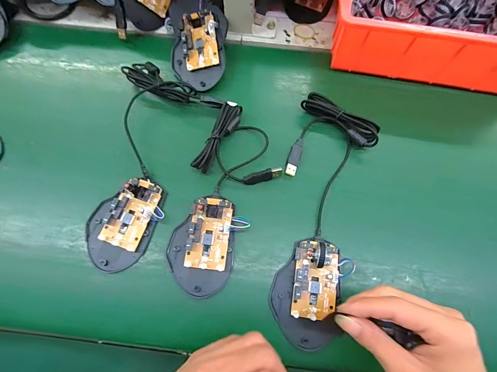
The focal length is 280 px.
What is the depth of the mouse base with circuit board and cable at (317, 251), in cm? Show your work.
Edges: (338, 106), (295, 347)
True size ~ 27.6 cm
Apparent size = sqrt((338 - 295)**2 + (347 - 106)**2) = 245 px
Distance = focal length * true size / apparent size = 280 * 27.6 / 245 = 31.5 cm
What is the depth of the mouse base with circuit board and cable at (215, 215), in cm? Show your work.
Edges: (256, 128), (191, 296)
True size ~ 20.8 cm
Apparent size = sqrt((256 - 191)**2 + (296 - 128)**2) = 180 px
Distance = focal length * true size / apparent size = 280 * 20.8 / 180 = 32.4 cm
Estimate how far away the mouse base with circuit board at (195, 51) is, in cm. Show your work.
Edges: (200, 0), (200, 92)
True size ~ 12.4 cm
Apparent size = 92 - 0 = 92 px
Distance = focal length * true size / apparent size = 280 * 12.4 / 92 = 37.7 cm
